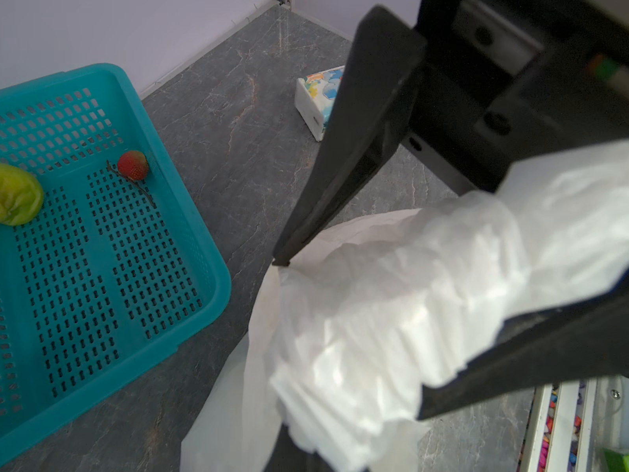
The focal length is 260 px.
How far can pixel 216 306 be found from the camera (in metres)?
0.23

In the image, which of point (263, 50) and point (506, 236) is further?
point (263, 50)

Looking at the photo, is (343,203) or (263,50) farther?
(263,50)

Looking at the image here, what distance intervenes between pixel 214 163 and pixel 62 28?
9.82 inches

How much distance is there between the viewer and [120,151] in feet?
1.31

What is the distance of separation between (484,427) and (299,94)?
1.615 ft

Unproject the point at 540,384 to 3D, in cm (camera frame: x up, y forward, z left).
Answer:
(-3.3, 6.4, -5.3)

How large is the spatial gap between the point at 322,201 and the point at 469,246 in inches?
1.69

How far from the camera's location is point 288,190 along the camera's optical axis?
40.7 cm

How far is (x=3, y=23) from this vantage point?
30.6 cm

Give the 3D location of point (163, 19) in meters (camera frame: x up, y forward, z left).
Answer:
(0.351, 0.451, 0.262)

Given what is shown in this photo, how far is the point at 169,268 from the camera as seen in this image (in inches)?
13.48

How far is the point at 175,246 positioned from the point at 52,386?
183 millimetres

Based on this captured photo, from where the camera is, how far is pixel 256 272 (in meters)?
0.35

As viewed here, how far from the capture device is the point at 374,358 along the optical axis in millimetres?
54

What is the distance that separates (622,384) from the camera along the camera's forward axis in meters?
0.34

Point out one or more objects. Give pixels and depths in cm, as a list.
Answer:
- strawberry (133, 165): 36.1 cm

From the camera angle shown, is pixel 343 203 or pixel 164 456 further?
pixel 164 456
